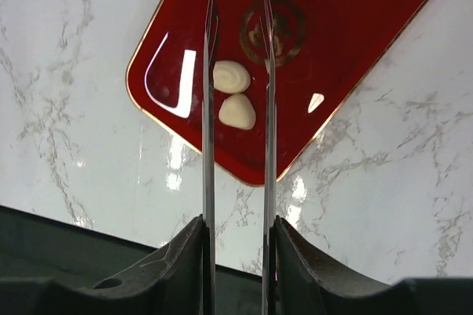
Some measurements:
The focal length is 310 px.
If the red tray at x=333, y=35 were nudged toward the picture's centre line, which way would it travel, right or left?
=> left
Were the photo reflected across its horizontal midline, where would the red tray at x=333, y=35 end up, left or right?
=> right
